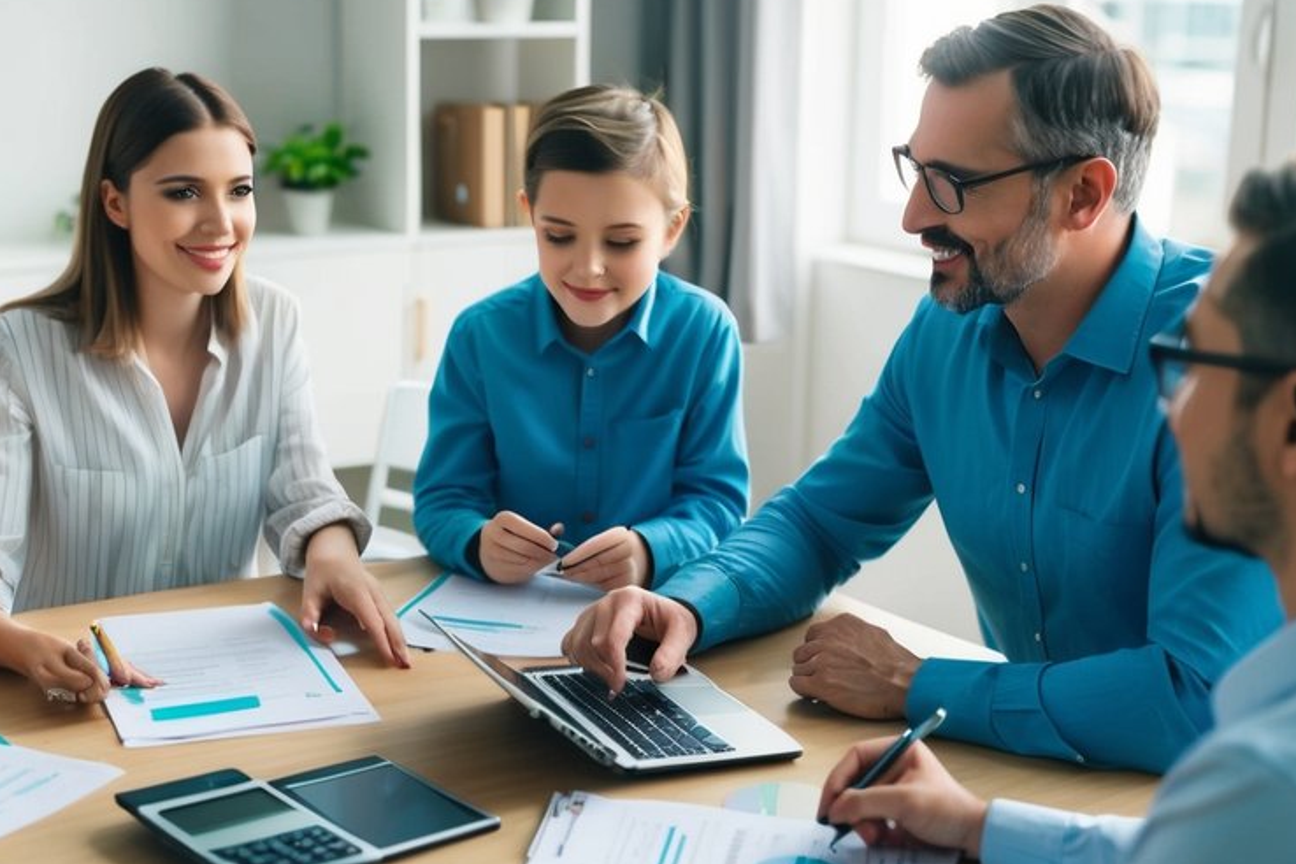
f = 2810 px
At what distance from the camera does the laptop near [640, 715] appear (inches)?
75.0in
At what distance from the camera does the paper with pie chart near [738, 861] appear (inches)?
67.0in
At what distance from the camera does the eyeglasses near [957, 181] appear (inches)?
81.6in
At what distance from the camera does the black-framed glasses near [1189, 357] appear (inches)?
58.2in
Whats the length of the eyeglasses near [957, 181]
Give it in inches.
5.5in
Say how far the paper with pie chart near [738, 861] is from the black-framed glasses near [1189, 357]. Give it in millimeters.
430mm
